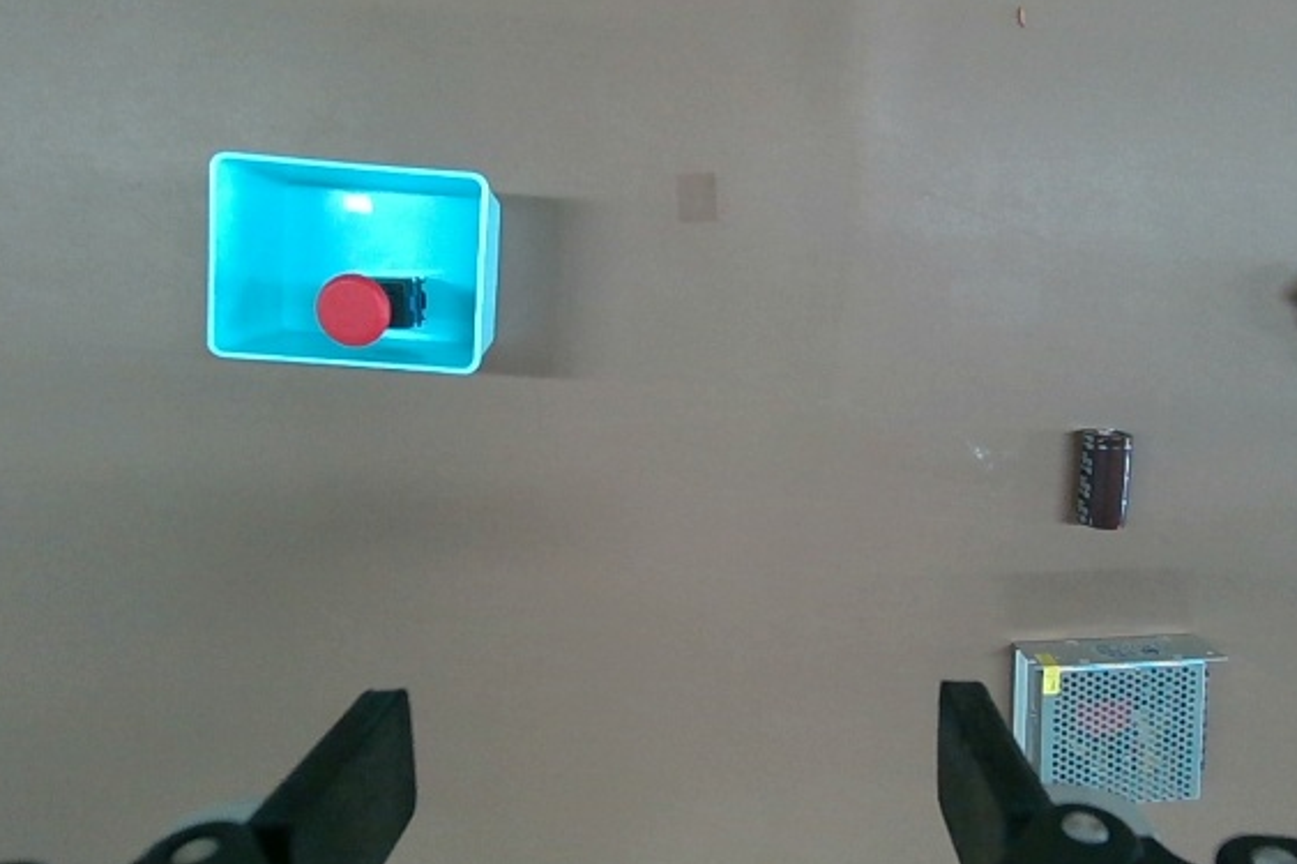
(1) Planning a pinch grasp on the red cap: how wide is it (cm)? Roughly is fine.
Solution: 4 centimeters
